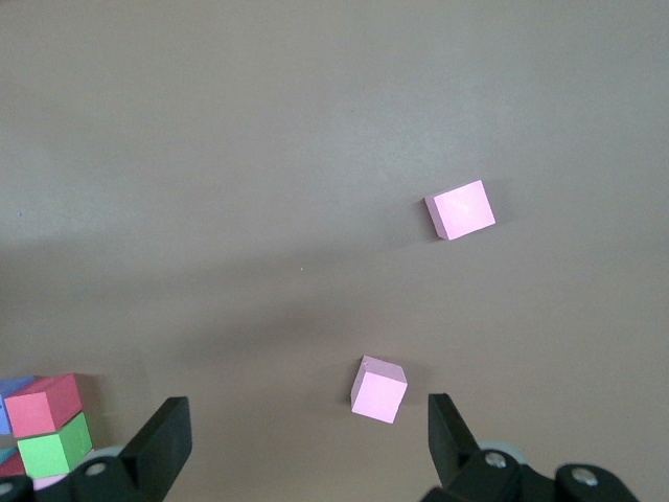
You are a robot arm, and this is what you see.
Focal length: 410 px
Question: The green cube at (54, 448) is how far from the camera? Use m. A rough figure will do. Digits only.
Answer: 0.57

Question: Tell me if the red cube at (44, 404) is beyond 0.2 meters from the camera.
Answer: yes

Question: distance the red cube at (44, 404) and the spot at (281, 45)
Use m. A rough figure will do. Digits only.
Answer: 0.59

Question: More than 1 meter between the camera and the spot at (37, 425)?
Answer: no

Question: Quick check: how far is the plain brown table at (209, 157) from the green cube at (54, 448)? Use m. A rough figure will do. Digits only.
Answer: 0.47

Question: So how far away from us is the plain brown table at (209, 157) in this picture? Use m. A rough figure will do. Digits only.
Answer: 0.57

